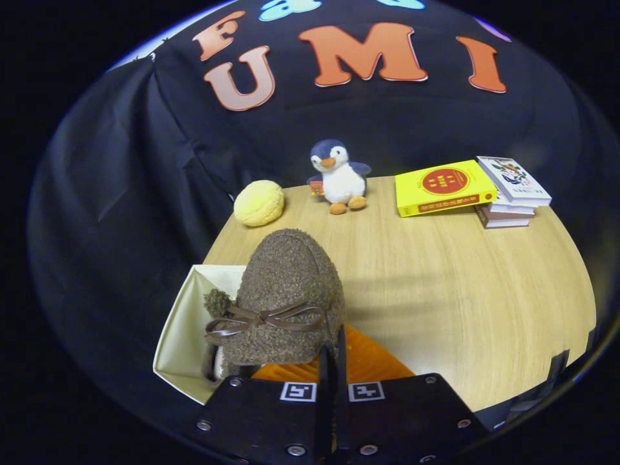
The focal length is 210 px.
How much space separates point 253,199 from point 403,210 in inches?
16.21

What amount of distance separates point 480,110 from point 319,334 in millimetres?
788

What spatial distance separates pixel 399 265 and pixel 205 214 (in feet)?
3.192

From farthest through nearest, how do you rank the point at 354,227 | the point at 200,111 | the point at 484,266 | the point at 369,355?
the point at 200,111, the point at 354,227, the point at 484,266, the point at 369,355

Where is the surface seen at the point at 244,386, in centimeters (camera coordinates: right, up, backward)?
(-2.9, -7.1, -6.1)

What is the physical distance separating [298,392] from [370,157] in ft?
2.550

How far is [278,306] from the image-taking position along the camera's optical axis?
0.396 ft

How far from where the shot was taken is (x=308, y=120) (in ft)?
2.163

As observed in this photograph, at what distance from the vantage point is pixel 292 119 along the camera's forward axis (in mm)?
674

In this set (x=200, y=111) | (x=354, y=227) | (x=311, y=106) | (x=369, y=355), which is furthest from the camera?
(x=200, y=111)

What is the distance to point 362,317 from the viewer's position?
35.2 cm

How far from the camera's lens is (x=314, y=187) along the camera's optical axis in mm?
604

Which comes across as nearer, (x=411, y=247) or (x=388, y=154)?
(x=411, y=247)

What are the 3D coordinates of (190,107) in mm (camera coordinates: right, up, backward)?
(-583, 673, -700)

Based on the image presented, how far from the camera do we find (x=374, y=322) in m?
0.337

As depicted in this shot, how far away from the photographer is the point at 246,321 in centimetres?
11.5

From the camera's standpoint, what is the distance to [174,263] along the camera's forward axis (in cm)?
81.9

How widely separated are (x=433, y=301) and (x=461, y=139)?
0.599 metres

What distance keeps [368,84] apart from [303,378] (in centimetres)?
74.8

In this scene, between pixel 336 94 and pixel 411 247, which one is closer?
pixel 411 247

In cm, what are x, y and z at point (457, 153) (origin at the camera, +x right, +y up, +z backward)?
(49.0, 32.1, -54.5)

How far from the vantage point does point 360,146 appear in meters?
0.679
